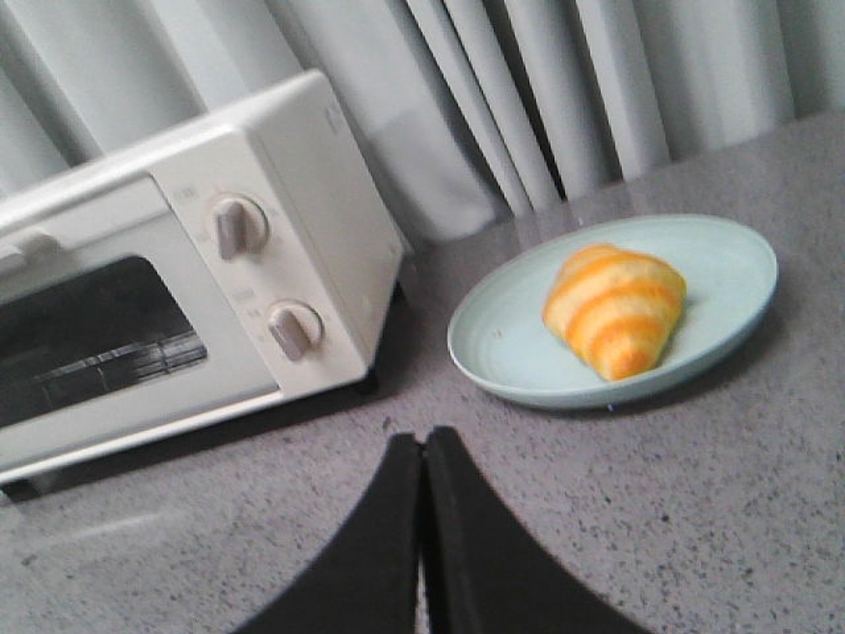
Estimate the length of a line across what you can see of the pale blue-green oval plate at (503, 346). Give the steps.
True size: about 19.1 cm
Opposite edges: (449, 349), (776, 276)
Apparent size = sqrt((776 - 449)^2 + (349 - 276)^2) = 335 px
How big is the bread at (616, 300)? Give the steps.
True size: about 7.1 cm
Opposite edges: (585, 361), (640, 254)
Apparent size = sqrt((640 - 585)^2 + (361 - 254)^2) = 120 px
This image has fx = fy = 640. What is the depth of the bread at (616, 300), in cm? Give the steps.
Distance from the camera = focal length * true size / apparent size = 640 * 7.1 / 120 = 37.9 cm
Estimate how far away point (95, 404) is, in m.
0.47
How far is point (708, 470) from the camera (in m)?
0.29
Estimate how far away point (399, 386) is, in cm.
44.9
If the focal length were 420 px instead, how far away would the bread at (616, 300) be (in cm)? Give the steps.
Distance from the camera = focal length * true size / apparent size = 420 * 7.1 / 120 = 24.9 cm
